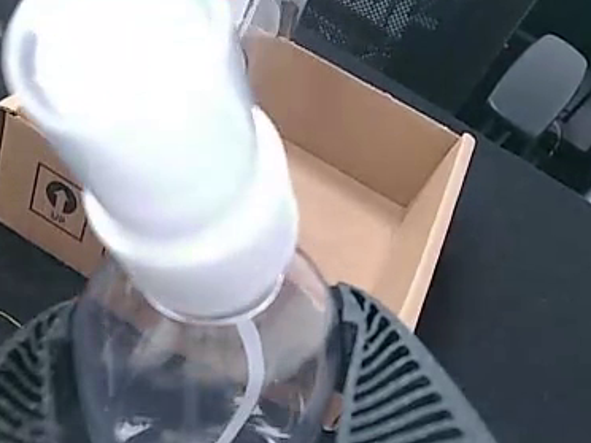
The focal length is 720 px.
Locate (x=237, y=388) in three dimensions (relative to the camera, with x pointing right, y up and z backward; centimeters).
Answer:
(-0.8, -2.2, -9.7)

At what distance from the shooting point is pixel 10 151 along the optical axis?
24.4 cm

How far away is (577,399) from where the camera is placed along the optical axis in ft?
1.058

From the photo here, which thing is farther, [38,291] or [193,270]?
[38,291]

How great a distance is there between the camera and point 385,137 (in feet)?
1.177

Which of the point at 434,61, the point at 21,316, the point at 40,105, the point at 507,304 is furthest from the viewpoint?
the point at 434,61

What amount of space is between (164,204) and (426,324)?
25.5 centimetres

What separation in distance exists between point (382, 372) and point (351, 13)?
623mm

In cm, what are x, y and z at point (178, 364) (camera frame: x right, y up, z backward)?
(-1.6, -1.9, -9.6)

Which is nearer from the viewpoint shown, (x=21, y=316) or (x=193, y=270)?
(x=193, y=270)

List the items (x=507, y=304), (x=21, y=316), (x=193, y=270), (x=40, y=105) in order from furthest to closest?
(x=507, y=304), (x=21, y=316), (x=193, y=270), (x=40, y=105)

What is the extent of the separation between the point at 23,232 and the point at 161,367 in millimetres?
187

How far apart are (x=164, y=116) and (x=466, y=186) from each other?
36.0 centimetres

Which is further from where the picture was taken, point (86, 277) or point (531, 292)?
point (531, 292)

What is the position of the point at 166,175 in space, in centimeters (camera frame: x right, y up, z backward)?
(-1.3, 0.5, -7.1)

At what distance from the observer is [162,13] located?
0.215 ft

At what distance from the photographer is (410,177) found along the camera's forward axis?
14.28 inches

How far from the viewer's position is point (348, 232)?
13.44 inches

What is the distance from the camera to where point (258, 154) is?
0.081 m

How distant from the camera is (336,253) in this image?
328 mm

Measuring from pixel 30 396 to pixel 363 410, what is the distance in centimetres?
4.6

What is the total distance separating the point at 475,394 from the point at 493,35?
0.430 m

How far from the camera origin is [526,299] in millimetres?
358
